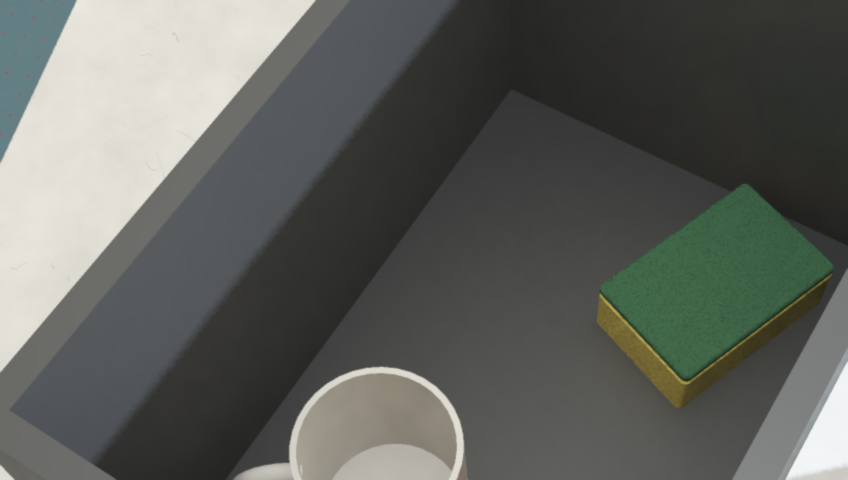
Q: how about the sponge near (712, 294), is it farther than 20 in from the camera
A: Yes
Q: What depth would a depth sensor at the camera report for point (542, 420)? Give it in inches. Reply in plain English.
A: It's roughly 27.4 in from the lens.
Q: For the log: distance between the sponge near (712, 294) and point (542, 420)? Give it in inches. Reply in plain English.
A: I'd say 4.4 in.
